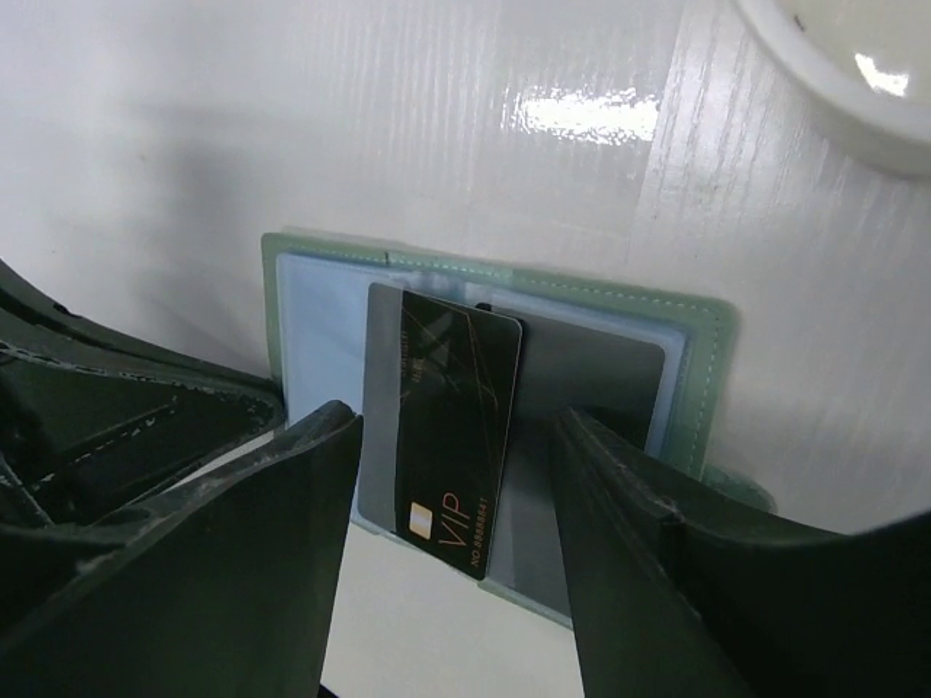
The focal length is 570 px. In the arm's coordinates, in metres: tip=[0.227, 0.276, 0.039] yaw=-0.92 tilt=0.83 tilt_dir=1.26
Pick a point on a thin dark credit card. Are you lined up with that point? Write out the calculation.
Thin dark credit card: at (460, 349)
Spot straight below the gripper: (488, 397)
Gap right in the image ≈ -0.010 m
Gap up in the image ≈ 0.012 m
Image right, in the arm's axes = (cos(yaw), sin(yaw)) = (cos(-0.92), sin(-0.92)) = (0.606, -0.796)
Image up, in the arm's axes = (-sin(yaw), cos(yaw)) = (0.796, 0.606)
Move = gap right × image right + gap up × image up = -0.010 × (0.606, -0.796) + 0.012 × (0.796, 0.606) = (0.003, 0.015) m
Goal = tip + move = (0.227, 0.276) + (0.003, 0.015) = (0.230, 0.291) m
Length of the move = √(0.003² + 0.015²) = 0.015 m
Lined up (within 0.02 m)? 0.015 < 0.02, so yes
